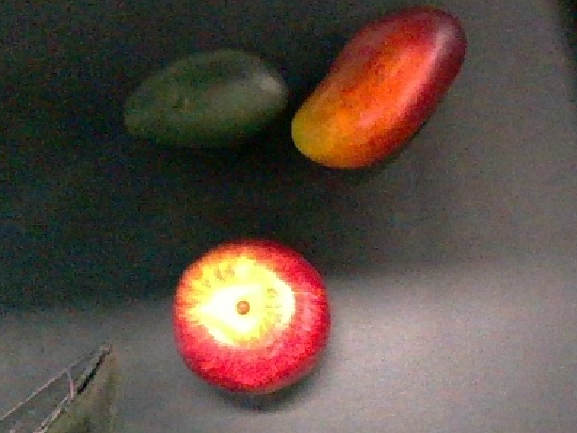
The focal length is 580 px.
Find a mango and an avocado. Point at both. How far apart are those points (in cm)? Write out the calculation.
Mango: pixel (377, 86), depth ≈ 32.8 cm
Avocado: pixel (207, 100), depth ≈ 33.2 cm
Difference in the image plane ≈ 9.7 cm
Depth difference = 33.2 - 32.8 = 0.4 cm
Distance = √(difference in the image plane² + depth difference²) = √(9.7² + 0.4²) = 9.7 cm
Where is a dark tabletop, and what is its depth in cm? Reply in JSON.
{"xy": [526, 318], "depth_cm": 33.7}
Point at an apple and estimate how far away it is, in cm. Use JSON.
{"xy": [250, 316], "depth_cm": 27.2}
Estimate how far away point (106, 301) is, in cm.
34.3
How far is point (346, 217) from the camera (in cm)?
35.4
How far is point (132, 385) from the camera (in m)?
0.330
